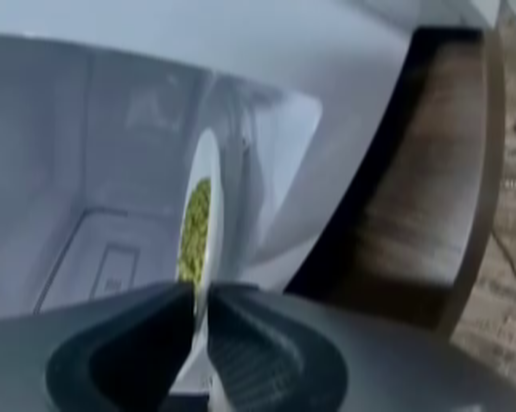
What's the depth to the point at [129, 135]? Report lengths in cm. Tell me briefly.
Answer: Around 30.6 cm.
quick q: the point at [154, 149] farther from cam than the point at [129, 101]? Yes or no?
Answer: yes
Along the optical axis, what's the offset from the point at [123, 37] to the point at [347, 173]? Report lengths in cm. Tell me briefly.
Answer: The point at [347, 173] is 5.4 cm farther back.
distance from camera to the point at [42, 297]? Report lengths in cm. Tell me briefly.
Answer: Close to 20.5 cm.
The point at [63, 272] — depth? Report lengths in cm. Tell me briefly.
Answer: Its depth is about 25.0 cm.
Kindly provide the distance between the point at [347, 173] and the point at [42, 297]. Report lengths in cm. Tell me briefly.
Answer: The distance is about 32.0 cm.
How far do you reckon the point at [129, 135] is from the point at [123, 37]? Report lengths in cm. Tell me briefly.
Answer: About 29.9 cm, straight-line.
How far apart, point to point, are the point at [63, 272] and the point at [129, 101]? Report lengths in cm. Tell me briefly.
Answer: Estimated: 25.2 cm.
